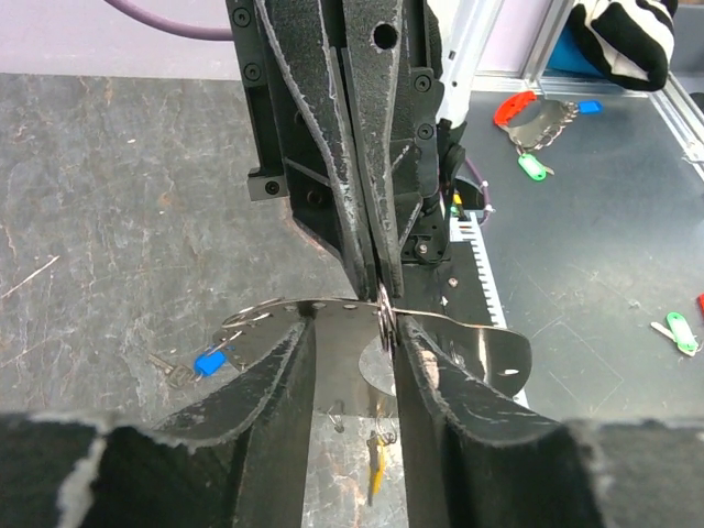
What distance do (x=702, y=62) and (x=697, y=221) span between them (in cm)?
68.7

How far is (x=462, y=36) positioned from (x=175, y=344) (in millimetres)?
407

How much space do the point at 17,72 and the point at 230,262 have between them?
20.95 inches

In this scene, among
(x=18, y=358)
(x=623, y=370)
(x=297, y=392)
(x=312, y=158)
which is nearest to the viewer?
(x=297, y=392)

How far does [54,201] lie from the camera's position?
583mm

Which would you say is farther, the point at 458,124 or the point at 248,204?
the point at 248,204

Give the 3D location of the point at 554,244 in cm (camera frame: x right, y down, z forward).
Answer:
(26.1, -2.5, 60.5)

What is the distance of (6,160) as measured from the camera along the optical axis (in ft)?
2.03

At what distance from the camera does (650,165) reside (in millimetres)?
714

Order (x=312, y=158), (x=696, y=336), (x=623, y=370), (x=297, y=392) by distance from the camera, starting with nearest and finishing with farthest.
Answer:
(x=297, y=392), (x=312, y=158), (x=623, y=370), (x=696, y=336)

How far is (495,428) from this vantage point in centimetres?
6.9

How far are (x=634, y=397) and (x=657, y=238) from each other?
0.819 feet

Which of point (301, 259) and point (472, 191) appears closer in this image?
point (301, 259)

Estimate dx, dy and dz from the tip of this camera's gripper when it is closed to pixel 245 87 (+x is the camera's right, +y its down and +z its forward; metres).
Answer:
(-0.039, -0.084, 0.025)

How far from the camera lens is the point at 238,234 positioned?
0.58 metres

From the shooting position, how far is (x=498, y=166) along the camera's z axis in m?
0.68

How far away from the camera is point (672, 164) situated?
2.360ft

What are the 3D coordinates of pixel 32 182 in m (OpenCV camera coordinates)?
(-0.402, -0.103, 0.600)

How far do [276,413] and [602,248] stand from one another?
24.75 inches

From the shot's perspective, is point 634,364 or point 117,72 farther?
point 117,72

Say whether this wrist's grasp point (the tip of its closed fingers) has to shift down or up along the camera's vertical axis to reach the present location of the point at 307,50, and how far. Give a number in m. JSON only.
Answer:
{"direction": "up", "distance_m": 0.084}

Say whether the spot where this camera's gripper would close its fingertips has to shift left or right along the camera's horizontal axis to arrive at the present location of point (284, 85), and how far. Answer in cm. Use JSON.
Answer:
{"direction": "left", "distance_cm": 2.4}

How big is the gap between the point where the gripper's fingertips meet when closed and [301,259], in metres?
0.42

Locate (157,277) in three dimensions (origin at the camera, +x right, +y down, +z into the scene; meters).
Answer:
(-0.216, 0.015, 0.532)

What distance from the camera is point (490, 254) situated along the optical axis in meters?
0.59

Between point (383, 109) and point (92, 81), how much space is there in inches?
29.49

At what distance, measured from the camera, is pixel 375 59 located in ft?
0.47
